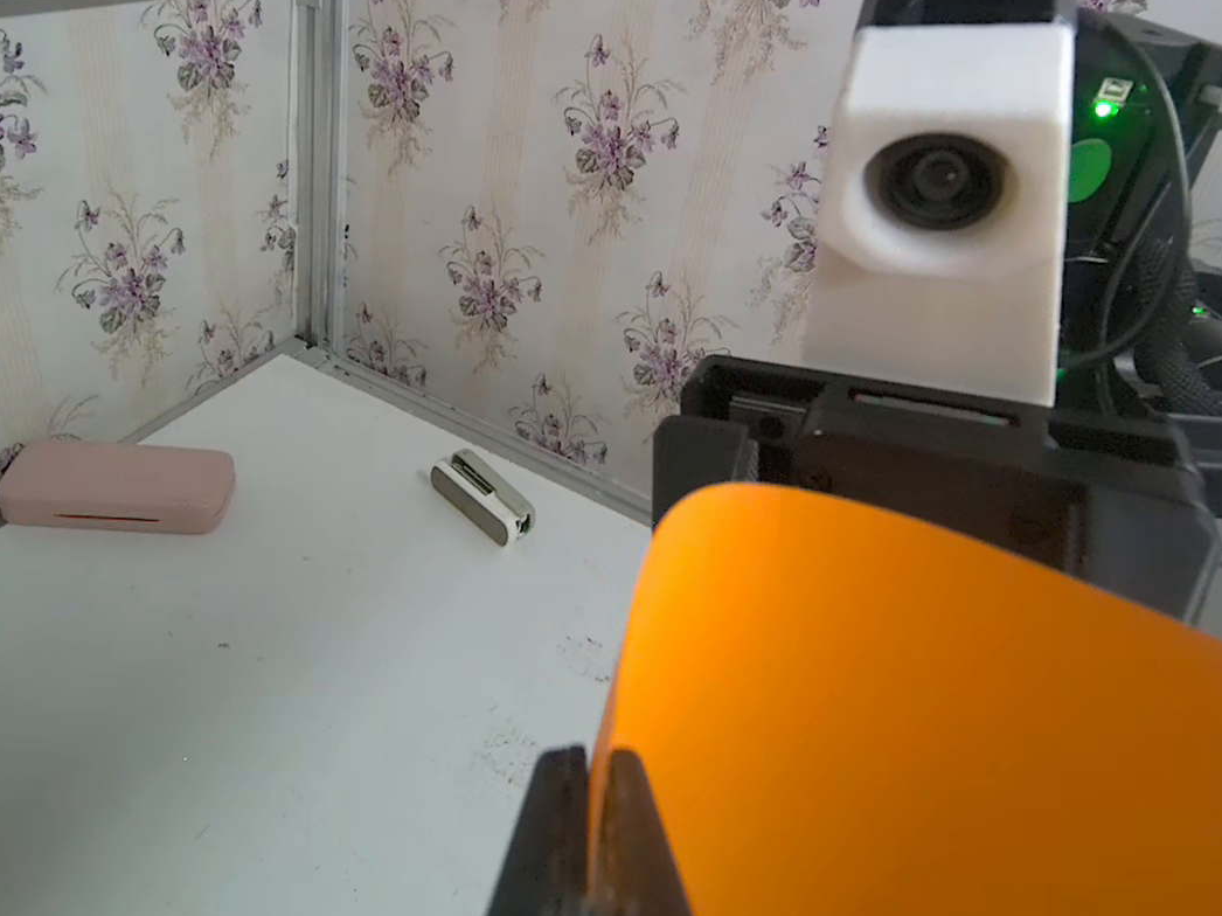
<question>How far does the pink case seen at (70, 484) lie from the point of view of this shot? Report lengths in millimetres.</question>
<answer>Around 628 millimetres.</answer>
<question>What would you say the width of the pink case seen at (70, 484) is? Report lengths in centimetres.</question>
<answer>Around 6.8 centimetres, I'd say.</answer>
